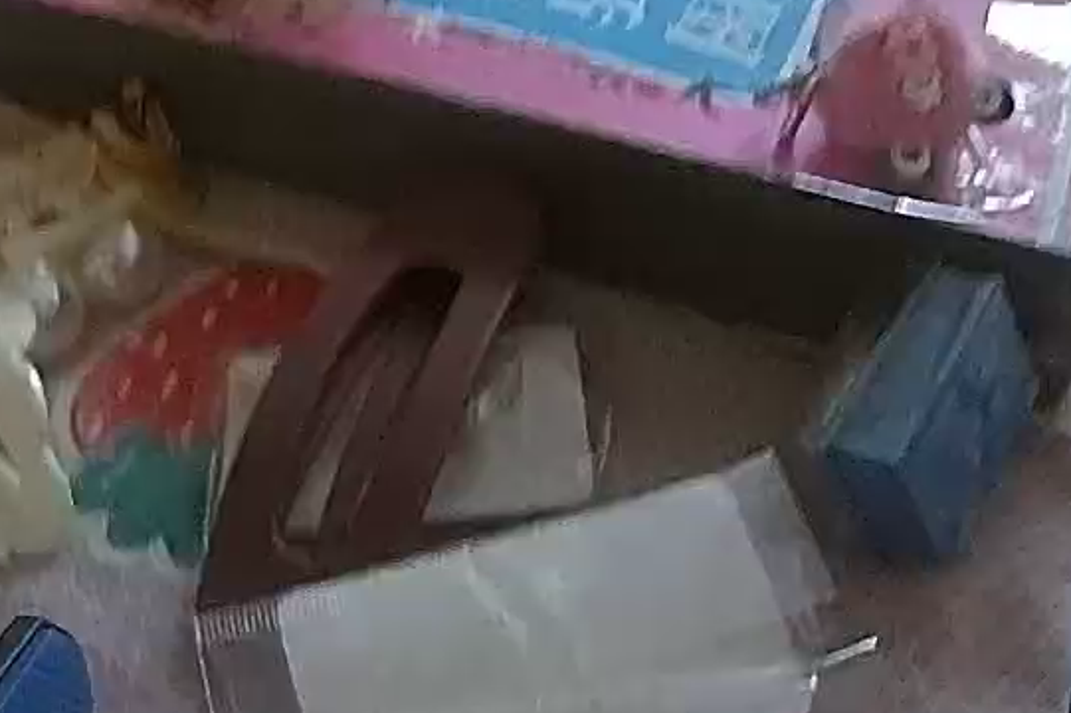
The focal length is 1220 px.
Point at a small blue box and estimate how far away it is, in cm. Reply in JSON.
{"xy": [929, 408], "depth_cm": 18.0}
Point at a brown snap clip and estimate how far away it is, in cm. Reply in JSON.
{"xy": [375, 408], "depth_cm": 19.1}
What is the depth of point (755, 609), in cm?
16.8
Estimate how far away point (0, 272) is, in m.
0.221
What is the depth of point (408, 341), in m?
0.202
